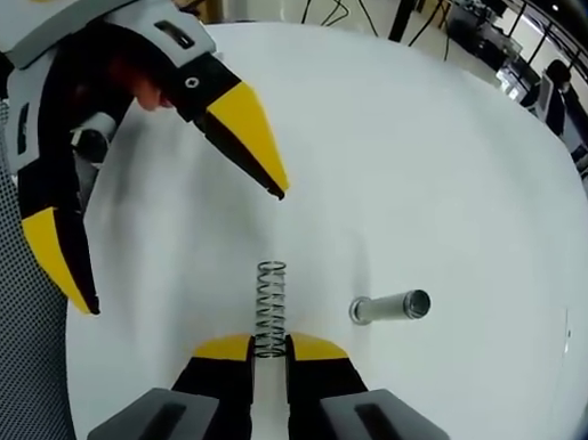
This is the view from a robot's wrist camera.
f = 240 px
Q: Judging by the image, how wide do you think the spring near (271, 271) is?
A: 0.015 metres
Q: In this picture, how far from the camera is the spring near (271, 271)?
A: 0.130 metres
